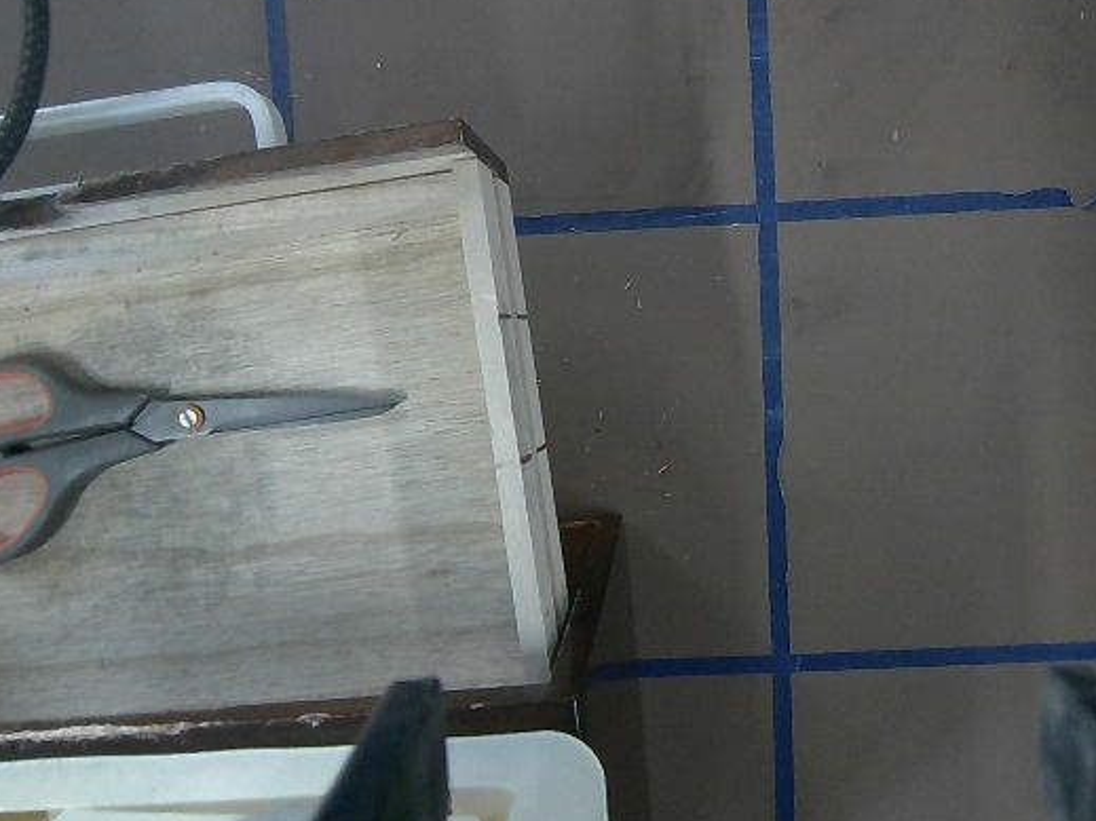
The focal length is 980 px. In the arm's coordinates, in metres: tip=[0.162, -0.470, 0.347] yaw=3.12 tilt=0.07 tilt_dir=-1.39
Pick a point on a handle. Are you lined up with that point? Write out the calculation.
Handle: pixel (32, 488)
Spot straight below the gripper: (703, 432)
Gap right in the image: about -0.269 m
Gap up in the image: about -0.001 m
Image right, in the arm's axes = (cos(yaw), sin(yaw)) = (cos(3.12), sin(3.12)) = (-1.000, 0.022)
Image up, in the arm's axes = (-sin(yaw), cos(yaw)) = (-0.022, -1.000)
Move = gap right * image right + gap up * image up = -0.269 * (-1.000, 0.022) + (-0.001) * (-0.022, -1.000) = (0.269, -0.005) m
New position = tip + move = (0.162, -0.470) + (0.269, -0.005) = (0.431, -0.475) m
Distance to move = sqrt(0.269^2 + (-0.005)^2) = 0.269 m
Lined up (within 0.02 m)? 0.269 >= 0.02, so no
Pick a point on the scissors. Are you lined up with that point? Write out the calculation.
Scissors: pixel (55, 429)
Spot straight below the gripper: (703, 432)
Gap right in the image: about -0.254 m
Gap up in the image: about 0.024 m
Image right, in the arm's axes = (cos(yaw), sin(yaw)) = (cos(3.12), sin(3.12)) = (-1.000, 0.022)
Image up, in the arm's axes = (-sin(yaw), cos(yaw)) = (-0.022, -1.000)
Move = gap right * image right + gap up * image up = -0.254 * (-1.000, 0.022) + 0.024 * (-0.022, -1.000) = (0.253, -0.030) m
New position = tip + move = (0.162, -0.470) + (0.253, -0.030) = (0.415, -0.500) m
Distance to move = sqrt(0.253^2 + (-0.030)^2) = 0.255 m
Lined up (within 0.02 m)? 0.255 >= 0.02, so no
